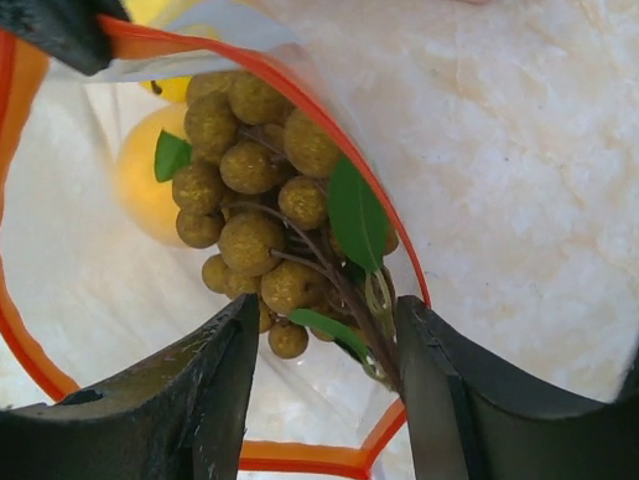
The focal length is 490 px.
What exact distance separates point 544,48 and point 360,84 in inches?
6.00

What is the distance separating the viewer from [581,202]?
373 mm

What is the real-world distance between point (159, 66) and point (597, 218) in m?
0.369

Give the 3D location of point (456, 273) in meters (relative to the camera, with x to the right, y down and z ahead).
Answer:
(0.104, 0.025, 0.364)

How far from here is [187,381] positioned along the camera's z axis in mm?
83

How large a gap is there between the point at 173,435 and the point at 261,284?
14.3 cm

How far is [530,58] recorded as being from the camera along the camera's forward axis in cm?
37.4

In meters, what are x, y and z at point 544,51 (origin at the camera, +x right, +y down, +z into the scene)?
(0.179, -0.150, 0.375)

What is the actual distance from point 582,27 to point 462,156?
15.0 cm

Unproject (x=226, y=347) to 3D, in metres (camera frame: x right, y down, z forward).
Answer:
(-0.019, 0.022, 0.102)

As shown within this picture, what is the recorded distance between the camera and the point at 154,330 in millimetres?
347

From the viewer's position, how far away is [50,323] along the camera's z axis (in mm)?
342

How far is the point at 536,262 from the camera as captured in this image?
0.369m

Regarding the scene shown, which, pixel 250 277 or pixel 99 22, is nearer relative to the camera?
pixel 99 22

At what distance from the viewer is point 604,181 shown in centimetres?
37.5

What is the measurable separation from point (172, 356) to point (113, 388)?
0.017m

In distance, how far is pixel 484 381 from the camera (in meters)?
0.079

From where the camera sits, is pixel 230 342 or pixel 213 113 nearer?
pixel 230 342

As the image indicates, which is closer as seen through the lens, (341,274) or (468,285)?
(341,274)

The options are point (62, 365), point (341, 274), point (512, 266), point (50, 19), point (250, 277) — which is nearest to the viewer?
point (50, 19)

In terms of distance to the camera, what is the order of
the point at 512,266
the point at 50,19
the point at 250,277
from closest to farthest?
the point at 50,19, the point at 250,277, the point at 512,266

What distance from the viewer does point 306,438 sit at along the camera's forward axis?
352 mm

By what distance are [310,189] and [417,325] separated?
8.3 cm
